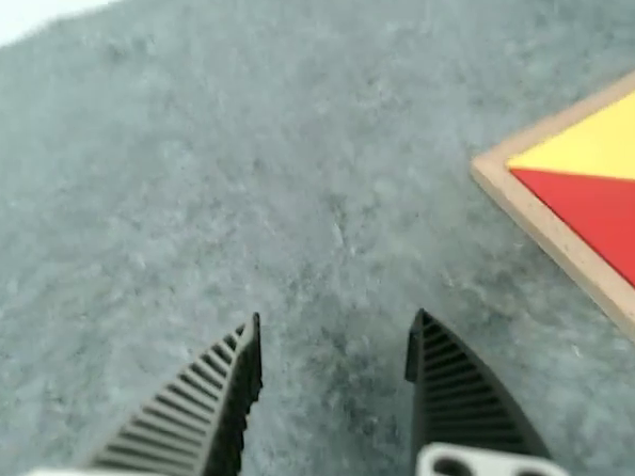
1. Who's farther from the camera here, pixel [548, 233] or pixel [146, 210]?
Pixel [146, 210] is more distant.
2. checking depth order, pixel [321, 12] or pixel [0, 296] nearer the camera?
Pixel [0, 296] is the nearer one.
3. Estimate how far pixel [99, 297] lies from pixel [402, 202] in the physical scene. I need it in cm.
15.0 cm or so.
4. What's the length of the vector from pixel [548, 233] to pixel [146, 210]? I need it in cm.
Around 19.1 cm, point to point.
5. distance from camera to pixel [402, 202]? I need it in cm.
About 21.9 cm from the camera.
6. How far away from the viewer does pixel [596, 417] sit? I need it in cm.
Estimated at 15.9 cm.
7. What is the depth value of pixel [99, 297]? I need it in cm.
The depth is 23.0 cm.
